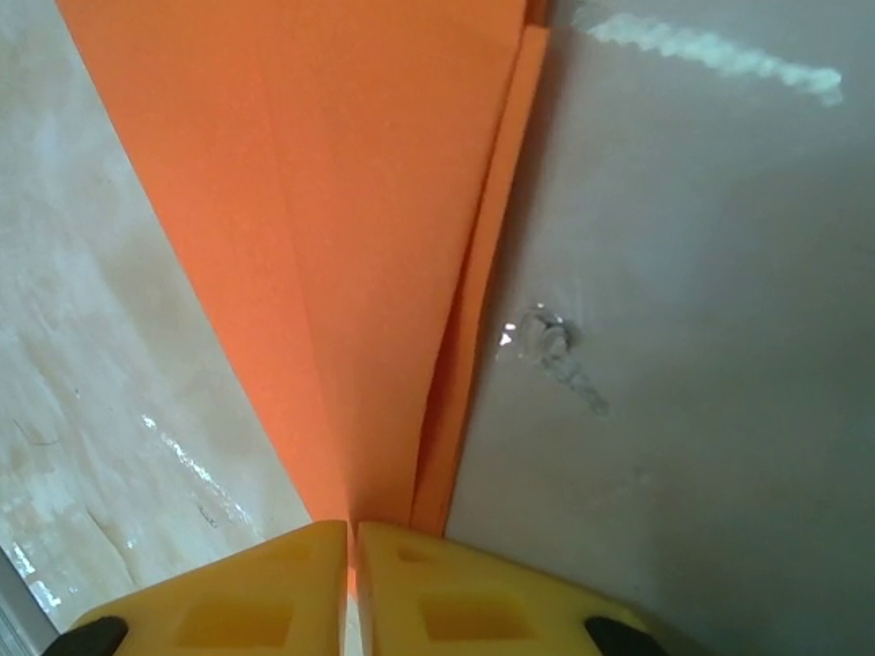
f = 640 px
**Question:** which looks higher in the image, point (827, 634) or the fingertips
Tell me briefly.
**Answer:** The fingertips are higher in the image.

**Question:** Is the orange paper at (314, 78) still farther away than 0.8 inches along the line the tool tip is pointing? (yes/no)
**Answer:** no

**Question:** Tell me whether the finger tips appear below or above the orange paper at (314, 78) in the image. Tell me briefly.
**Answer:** In the image, the finger tips are below the orange paper at (314, 78).

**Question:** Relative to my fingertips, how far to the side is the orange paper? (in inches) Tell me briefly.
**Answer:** Estimate: 0.2 inches to the left.

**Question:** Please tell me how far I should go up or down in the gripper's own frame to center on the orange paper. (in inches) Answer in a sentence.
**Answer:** Moving 2.5 inches up aligns it.

